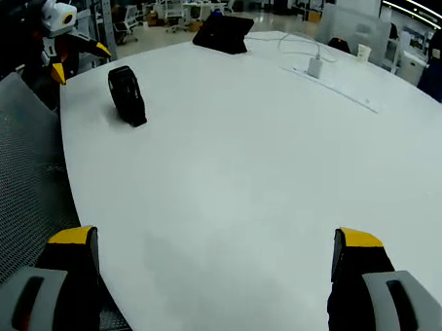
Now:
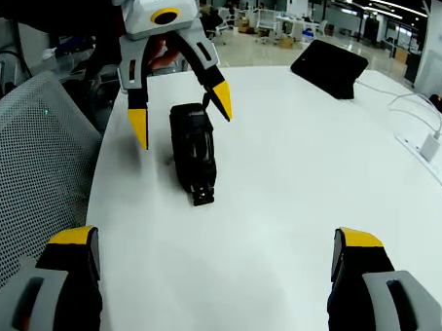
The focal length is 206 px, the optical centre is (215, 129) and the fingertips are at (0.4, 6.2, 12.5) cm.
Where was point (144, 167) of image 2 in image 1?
[96, 120]
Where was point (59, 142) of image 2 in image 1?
[31, 123]
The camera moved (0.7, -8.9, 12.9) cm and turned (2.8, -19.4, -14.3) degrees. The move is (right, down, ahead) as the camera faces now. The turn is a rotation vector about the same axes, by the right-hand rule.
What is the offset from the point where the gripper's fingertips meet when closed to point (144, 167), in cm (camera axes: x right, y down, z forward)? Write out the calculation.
In image 1: (96, 120)
Lens distortion: too large to triangulate
Estimated depth ~ 26.9 cm
Right of the camera ~ -9.8 cm
Down from the camera ~ 5.3 cm
From the fingertips = (right, down, depth) - fingertips = (-9.8, 5.3, 26.9) - (0.4, 6.2, 12.5) = (-10.2, -0.9, 14.4) cm
Between the fingers? no
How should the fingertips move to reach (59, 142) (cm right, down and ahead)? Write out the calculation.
In image 1: (31, 123)
Lens distortion: too large to triangulate
Estimated depth ~ 24.2 cm
Right of the camera ~ -23.1 cm
Down from the camera ~ 2.0 cm
From the fingertips = (right, down, depth) - fingertips = (-23.1, 2.0, 24.2) - (0.4, 6.2, 12.5) = (-23.5, -4.2, 11.7) cm
Between the fingers? no
